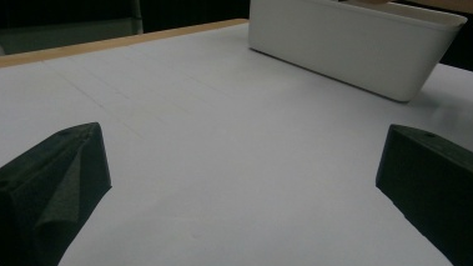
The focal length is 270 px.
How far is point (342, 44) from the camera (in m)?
0.351
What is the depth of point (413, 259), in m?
0.169
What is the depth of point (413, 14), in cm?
38.2
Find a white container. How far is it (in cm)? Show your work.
Pixel: (352, 44)
Edge pixels: (250, 21), (439, 60)
Span in the image = sqrt((439 - 250)^2 + (60 - 21)^2) = 193 px
Actual span: about 25.8 cm
Distance = focal length * actual span / span in the image = 270 * 25.8 / 193 = 36.1 cm
